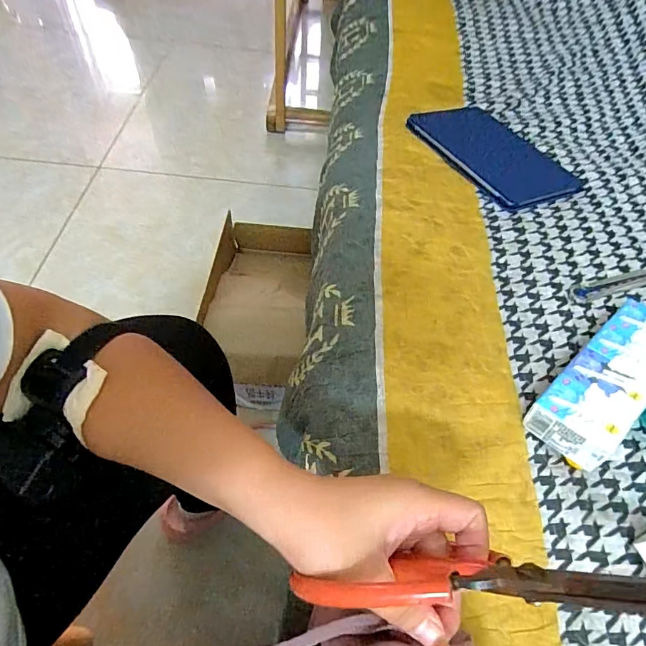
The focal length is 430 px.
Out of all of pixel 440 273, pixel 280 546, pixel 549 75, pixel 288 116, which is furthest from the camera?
pixel 288 116

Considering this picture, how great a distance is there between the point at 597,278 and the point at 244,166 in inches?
41.48

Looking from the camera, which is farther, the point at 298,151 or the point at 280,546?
the point at 298,151

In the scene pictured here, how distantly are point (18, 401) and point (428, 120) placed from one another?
0.703 m

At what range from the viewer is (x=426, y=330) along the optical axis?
18.09 inches

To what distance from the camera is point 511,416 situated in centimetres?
41.1

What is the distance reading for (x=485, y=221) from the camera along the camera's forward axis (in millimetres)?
584

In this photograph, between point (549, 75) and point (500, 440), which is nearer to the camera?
point (500, 440)

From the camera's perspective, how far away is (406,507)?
210 millimetres

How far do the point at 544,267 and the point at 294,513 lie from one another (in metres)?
0.474

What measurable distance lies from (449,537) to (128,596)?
2.089 ft

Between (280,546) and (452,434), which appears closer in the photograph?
(280,546)

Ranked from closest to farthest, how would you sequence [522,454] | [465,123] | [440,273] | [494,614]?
[494,614] < [522,454] < [440,273] < [465,123]

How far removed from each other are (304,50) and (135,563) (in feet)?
7.716

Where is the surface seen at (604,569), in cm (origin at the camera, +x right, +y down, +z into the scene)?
(24.4, 21.4, 34.3)

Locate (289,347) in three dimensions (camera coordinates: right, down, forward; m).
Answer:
(-0.055, 0.045, 0.718)

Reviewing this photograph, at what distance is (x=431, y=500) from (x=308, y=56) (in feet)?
8.257

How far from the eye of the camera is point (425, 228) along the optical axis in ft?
1.805

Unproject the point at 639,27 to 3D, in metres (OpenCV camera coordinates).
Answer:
(0.678, -0.621, 0.979)

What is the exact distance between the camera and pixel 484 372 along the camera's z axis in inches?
17.28

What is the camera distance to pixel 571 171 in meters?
0.705

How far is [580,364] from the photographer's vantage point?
413 millimetres

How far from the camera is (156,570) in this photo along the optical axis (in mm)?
653
